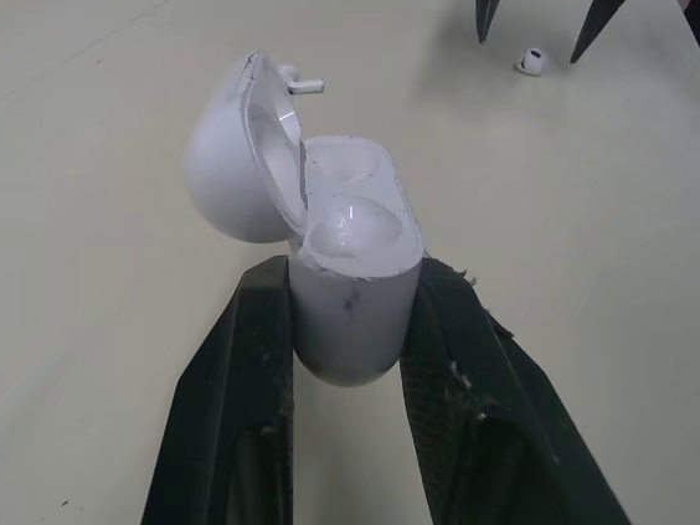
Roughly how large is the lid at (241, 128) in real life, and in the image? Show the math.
Physical span ≈ 3.1 cm
Edges: (238, 65), (249, 241)
Span in pixels = sqrt((249 - 238)^2 + (241 - 65)^2) = 176 px
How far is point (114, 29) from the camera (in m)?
0.356
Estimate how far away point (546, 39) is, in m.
0.323
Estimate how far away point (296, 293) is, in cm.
7.5
